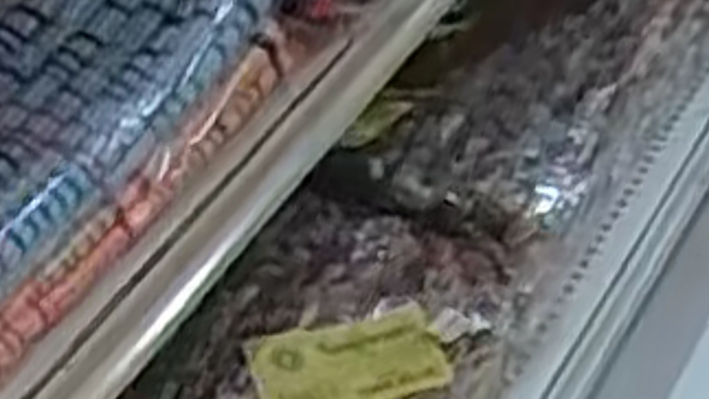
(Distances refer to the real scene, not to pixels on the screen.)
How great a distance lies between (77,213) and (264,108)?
0.134 metres

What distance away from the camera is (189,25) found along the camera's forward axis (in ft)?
2.064

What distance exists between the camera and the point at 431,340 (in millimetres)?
791

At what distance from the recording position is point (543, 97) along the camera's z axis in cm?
93.2

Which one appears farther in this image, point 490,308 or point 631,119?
point 631,119

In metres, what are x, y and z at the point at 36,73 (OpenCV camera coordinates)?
(-0.136, -0.054, 0.617)

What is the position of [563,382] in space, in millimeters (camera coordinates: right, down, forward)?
(119, 106, 852)

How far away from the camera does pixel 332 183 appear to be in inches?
34.96

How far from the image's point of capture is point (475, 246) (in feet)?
2.791

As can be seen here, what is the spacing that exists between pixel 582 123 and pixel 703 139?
133 millimetres

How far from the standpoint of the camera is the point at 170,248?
61.2 centimetres

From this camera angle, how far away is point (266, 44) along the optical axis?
0.669 meters

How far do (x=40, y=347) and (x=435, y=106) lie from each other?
433mm

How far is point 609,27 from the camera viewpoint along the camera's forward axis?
984mm

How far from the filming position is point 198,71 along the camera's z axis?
624 millimetres

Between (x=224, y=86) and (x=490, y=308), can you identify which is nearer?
(x=224, y=86)

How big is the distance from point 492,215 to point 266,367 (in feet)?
0.566

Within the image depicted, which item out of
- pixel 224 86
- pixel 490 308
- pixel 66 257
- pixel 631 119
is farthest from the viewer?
pixel 631 119

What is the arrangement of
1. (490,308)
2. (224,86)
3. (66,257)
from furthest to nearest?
(490,308) > (224,86) > (66,257)

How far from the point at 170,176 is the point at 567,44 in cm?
42.1

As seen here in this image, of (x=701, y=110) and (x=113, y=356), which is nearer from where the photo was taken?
(x=113, y=356)

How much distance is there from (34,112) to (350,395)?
253 mm

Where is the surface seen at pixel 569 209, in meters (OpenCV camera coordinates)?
(0.127, 0.006, 0.893)
